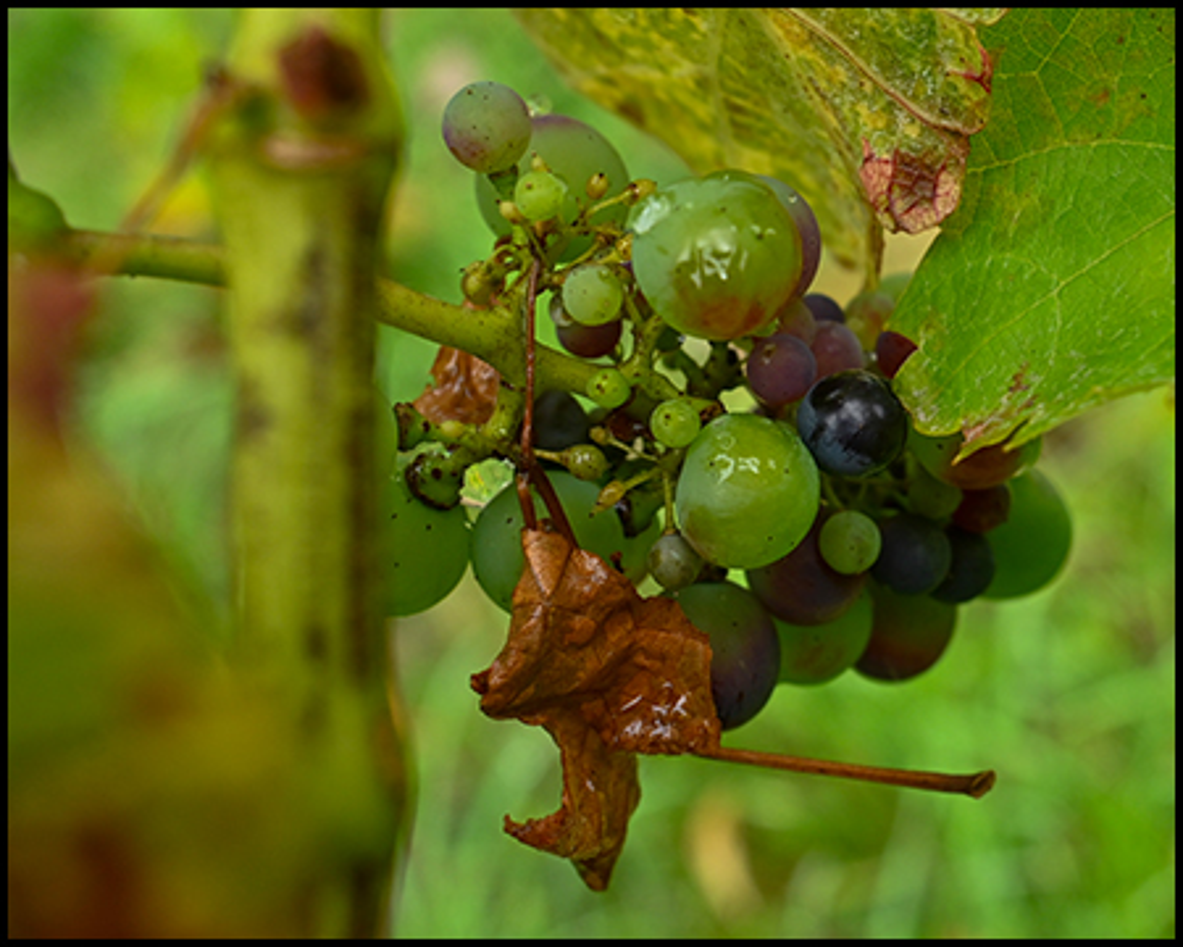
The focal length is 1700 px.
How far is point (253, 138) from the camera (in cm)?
10.9
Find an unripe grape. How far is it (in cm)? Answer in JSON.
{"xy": [487, 127], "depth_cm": 17.4}
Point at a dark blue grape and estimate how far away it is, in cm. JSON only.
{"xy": [853, 424], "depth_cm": 17.6}
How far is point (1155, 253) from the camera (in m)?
0.17
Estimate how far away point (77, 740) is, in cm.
10.1
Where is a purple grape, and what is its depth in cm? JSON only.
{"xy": [734, 648], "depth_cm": 18.7}
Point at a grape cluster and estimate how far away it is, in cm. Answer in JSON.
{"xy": [692, 466], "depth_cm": 17.3}
